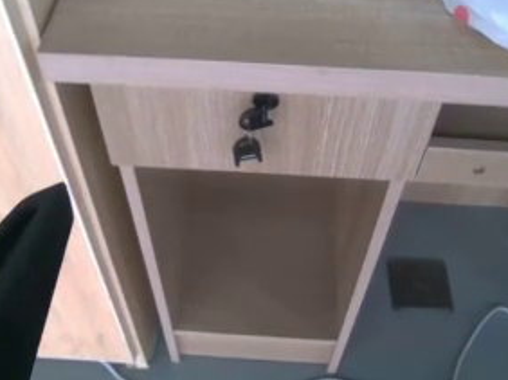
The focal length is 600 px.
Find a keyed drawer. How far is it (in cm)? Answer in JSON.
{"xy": [332, 135], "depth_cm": 50.0}
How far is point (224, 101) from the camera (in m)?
0.464
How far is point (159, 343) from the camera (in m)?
1.024
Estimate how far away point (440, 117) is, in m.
0.496
